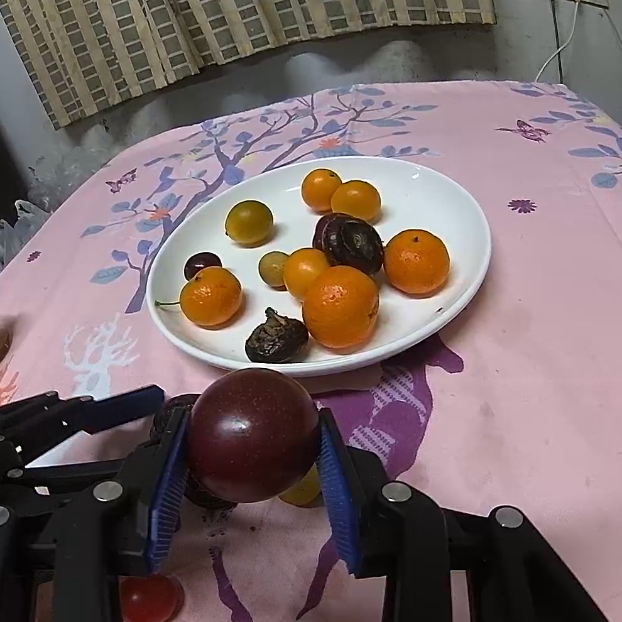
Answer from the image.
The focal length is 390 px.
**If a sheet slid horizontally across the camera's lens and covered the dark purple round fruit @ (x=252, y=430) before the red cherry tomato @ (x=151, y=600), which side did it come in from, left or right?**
Right.

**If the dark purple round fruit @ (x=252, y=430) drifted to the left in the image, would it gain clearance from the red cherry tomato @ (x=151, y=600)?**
No.

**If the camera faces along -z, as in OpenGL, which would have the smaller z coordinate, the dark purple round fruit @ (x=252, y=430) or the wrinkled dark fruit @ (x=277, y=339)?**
The wrinkled dark fruit.

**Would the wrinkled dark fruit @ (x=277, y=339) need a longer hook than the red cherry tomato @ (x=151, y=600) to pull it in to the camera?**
Yes.

